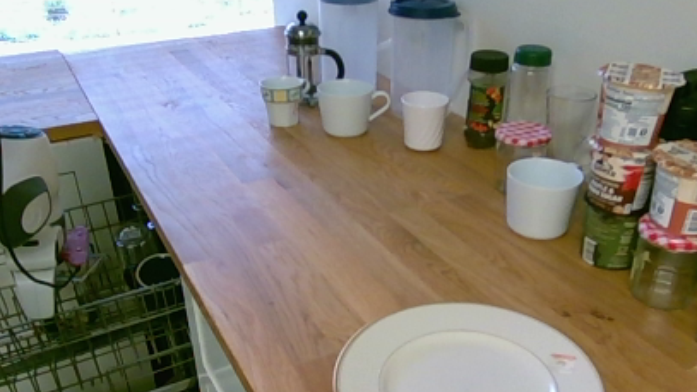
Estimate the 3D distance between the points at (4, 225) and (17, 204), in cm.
3.0
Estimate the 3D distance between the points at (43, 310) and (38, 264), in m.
0.07
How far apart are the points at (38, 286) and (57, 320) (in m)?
0.16
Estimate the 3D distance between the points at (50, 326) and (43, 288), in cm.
16.4
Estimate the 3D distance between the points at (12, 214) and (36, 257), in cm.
10.7
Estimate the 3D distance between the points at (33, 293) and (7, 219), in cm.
14.7
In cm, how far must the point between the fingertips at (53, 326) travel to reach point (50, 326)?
1.2
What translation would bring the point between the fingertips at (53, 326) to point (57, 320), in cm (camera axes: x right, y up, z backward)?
1.3, 1.0, 1.6
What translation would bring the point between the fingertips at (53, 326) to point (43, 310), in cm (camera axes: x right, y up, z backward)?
4.9, 3.3, 13.6
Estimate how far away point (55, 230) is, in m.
0.95
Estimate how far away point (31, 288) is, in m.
0.93
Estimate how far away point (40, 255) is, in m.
0.92
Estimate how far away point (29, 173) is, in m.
0.86
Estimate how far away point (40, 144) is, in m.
0.89
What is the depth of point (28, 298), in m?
0.93
